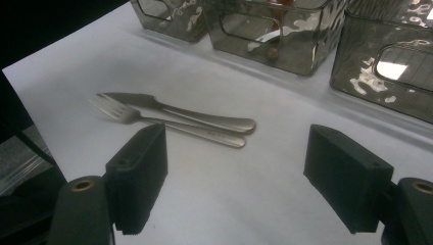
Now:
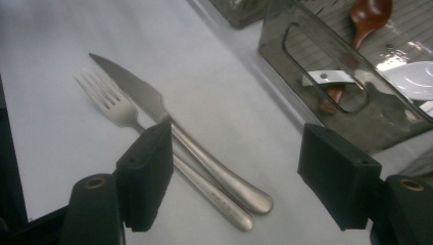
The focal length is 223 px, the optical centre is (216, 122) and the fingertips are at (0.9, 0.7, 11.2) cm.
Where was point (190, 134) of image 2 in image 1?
[181, 109]
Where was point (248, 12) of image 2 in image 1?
[198, 30]
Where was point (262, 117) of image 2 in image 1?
[230, 81]
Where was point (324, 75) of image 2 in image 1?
[261, 38]
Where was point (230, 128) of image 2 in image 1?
[208, 95]
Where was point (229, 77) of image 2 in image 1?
[198, 69]
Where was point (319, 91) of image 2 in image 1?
[263, 49]
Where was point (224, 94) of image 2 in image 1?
[198, 79]
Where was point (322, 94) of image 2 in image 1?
[265, 50]
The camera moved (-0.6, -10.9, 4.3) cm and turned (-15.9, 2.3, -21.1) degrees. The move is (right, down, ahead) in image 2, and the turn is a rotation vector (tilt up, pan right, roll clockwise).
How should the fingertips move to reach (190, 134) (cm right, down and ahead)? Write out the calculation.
Same point in image 1: (181, 109)
Lens distortion: small
Without the rotation = (181, 109) rotated by (15.9, -2.3, 21.1) degrees = (189, 31)
Disparity in y = 31 - 134 = -103 px
Pixels from centre = 31 - 122 = -91 px
Depth = (focal length * move down - pixels from centre * move ahead) / disparity = (223 * (-10.9) - (-91) * 4.3) / (-103) = (-2430.7 - (-391.3)) / (-103) = -2039.4 / (-103) = 19.8 cm
Right of the camera = (x - centre x) * depth / focal length = (190 - 216) * 19.8 / 223 = -2.3 cm
Down from the camera = (y - centre y) * depth / focal length = (134 - 122) * 19.8 / 223 = 1.1 cm
Offset = (right, down, depth) - fingertips = (-2.3, 1.1, 19.8) - (0.9, 0.7, 11.2) = (-3.2, 0.4, 8.6) cm
If I closed now, would that point be between the fingertips? no
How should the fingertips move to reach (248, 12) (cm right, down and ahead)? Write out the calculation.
Same point in image 1: (198, 30)
Lens distortion: small
Without the rotation = (198, 30) rotated by (15.9, -2.3, 21.1) degrees = (238, -55)
Disparity in y = -55 - 12 = -67 px
Pixels from centre = -55 - 122 = -177 px
Depth = (focal length * move down - pixels from centre * move ahead) / disparity = (223 * (-10.9) - (-177) * 4.3) / (-67) = (-2430.7 - (-761.1)) / (-67) = -1669.6 / (-67) = 24.9 cm
Right of the camera ≈ 3.7 cm
Down from the camera ≈ -12.4 cm
Offset = (right, down, depth) - fingertips = (3.7, -12.4, 24.9) - (0.9, 0.7, 11.2) = (2.8, -13.1, 13.7) cm
If I closed now, would that point be between the fingertips? no
